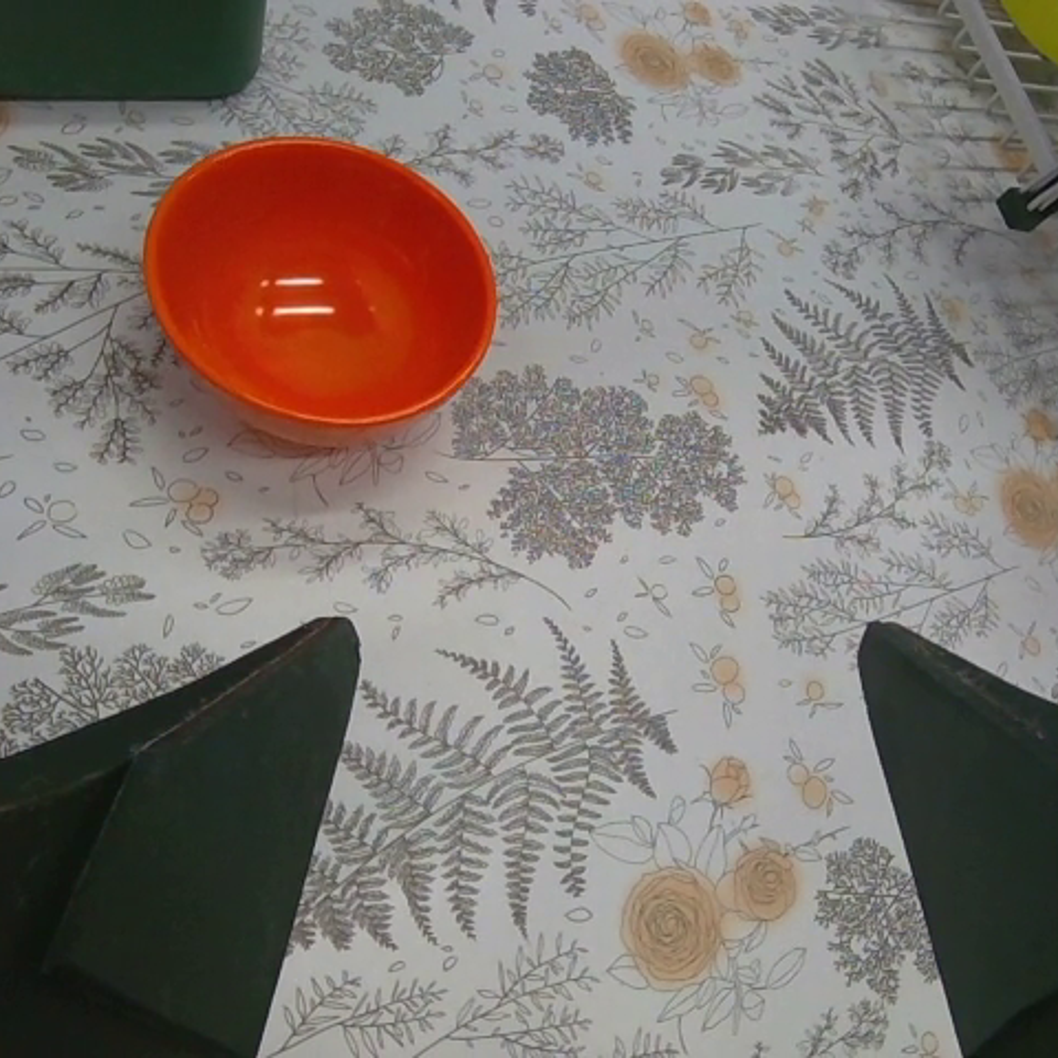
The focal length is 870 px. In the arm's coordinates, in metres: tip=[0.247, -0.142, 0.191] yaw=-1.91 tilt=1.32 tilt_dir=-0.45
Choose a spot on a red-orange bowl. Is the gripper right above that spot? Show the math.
Red-orange bowl: pixel (320, 285)
Spot straight below the gripper: (416, 780)
Gap right in the picture ≈ -0.057 m
Gap up in the picture ≈ 0.171 m
Picture right, in the arm's axes = (cos(yaw), sin(yaw)) = (cos(-1.91), sin(-1.91)) = (-0.333, -0.943)
Picture up, in the arm's axes = (-sin(yaw), cos(yaw)) = (0.943, -0.333)
Move = gap right × picture right + gap up × picture up = -0.057 × (-0.333, -0.943) + 0.171 × (0.943, -0.333) = (0.180, -0.003) m
New position = tip + move = (0.247, -0.142) + (0.180, -0.003) = (0.427, -0.145) m
Length of the move = √(0.180² + (-0.003)²) = 0.180 m
Lined up (within 0.02 m)? 0.180 ≥ 0.02, so no
